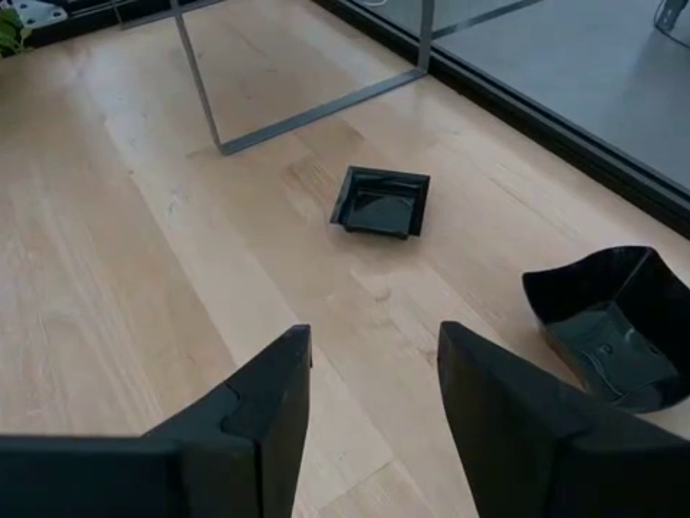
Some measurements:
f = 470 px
Q1. What does the square plate at (x=378, y=207) measure across in millimetres?
A1. I'd estimate 62 millimeters.

Q2. From where this photo was taken, how far away is the square plate at (x=378, y=207) in millimetres?
A2. Roughly 339 millimeters from the viewpoint.

